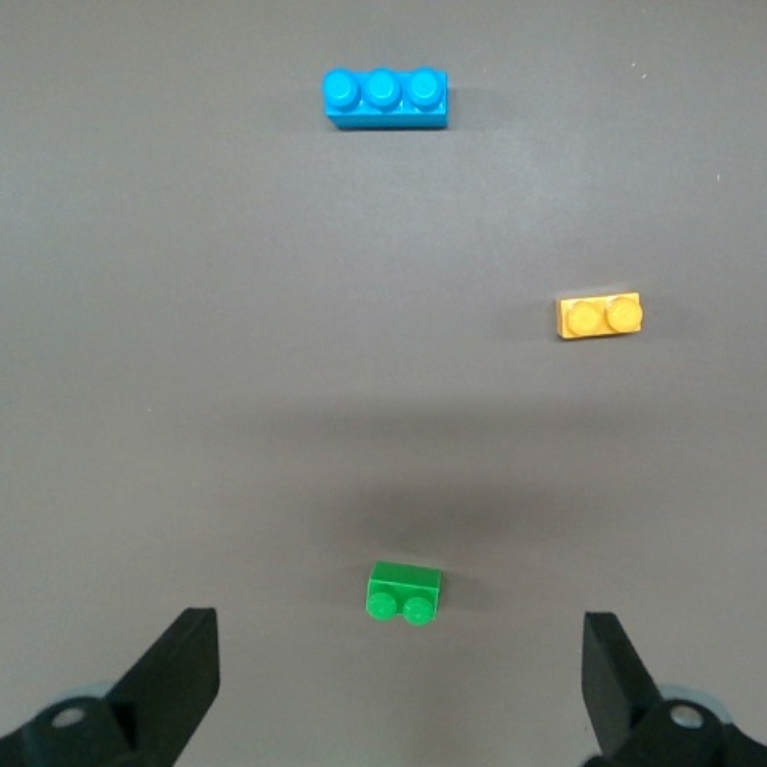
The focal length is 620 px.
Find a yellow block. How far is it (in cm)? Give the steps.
Location: (595, 315)
Edges: (558, 320), (641, 312)
Size in the image = √((641 − 558)² + (320 − 312)²) = 83 px
Actual size ≈ 6.3 cm
Distance from the camera = focal length × actual size / size in the image = 620 × 6.3 / 83 = 47.1 cm
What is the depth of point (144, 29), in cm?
49.9
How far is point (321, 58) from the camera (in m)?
0.50
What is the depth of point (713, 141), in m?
0.50
